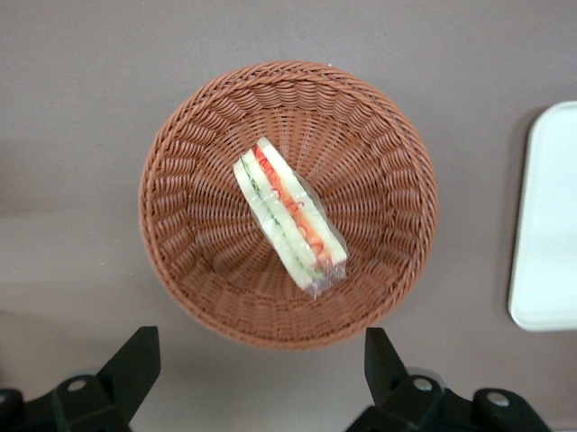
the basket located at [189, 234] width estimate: 28.8 centimetres
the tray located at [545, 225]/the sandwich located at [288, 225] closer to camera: The sandwich
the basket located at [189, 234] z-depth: 38.9 centimetres
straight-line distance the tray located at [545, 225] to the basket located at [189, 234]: 40.8 centimetres
